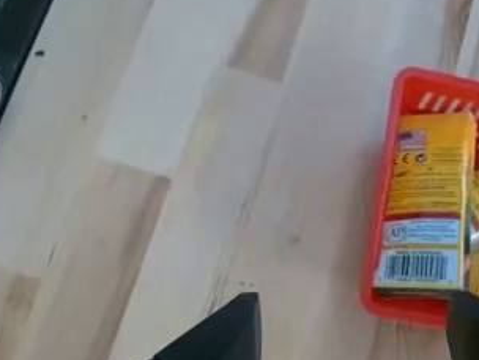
### Is the packet located at column 423, row 255 narrow enough to fit between fingers with a 20 mm opening? Answer in JSON.
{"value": false}

### Please say which way the packet located at column 423, row 255 must be moved horizontally for it to be centred in this photo. Answer in JSON.
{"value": "left"}

